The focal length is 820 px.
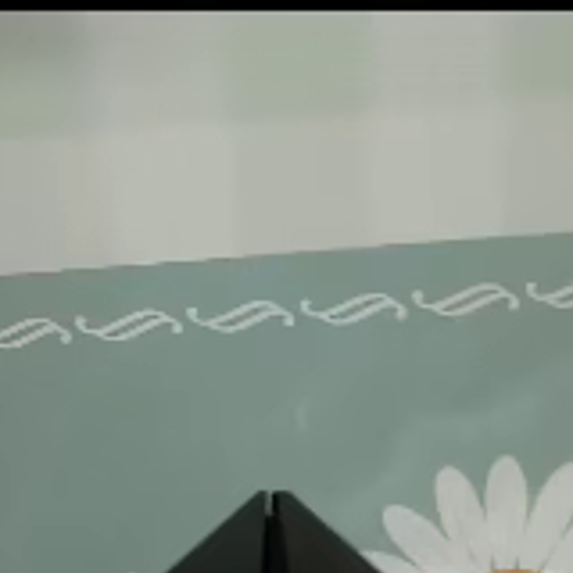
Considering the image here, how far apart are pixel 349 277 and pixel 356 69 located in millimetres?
64

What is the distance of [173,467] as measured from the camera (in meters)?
0.284

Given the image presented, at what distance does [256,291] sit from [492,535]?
4.90 inches

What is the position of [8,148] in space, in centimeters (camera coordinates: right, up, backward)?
(-8.6, 4.2, -25.5)

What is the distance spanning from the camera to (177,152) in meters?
0.258

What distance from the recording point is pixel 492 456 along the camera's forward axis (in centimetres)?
28.7

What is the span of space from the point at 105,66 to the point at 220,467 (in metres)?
0.137

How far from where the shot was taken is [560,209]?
0.878 feet

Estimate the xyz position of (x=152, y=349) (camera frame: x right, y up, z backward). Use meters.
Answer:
(-0.045, -0.021, -0.273)

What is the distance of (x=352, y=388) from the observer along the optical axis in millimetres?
279

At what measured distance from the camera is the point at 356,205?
264mm

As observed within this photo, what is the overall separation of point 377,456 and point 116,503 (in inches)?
3.72

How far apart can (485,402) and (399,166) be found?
0.087 meters

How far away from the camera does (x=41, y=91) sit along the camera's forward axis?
0.827 ft

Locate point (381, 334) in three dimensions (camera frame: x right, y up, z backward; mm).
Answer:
(32, -16, -275)

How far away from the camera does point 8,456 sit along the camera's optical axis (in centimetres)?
28.0

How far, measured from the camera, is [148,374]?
0.275m

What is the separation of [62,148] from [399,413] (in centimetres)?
14.1
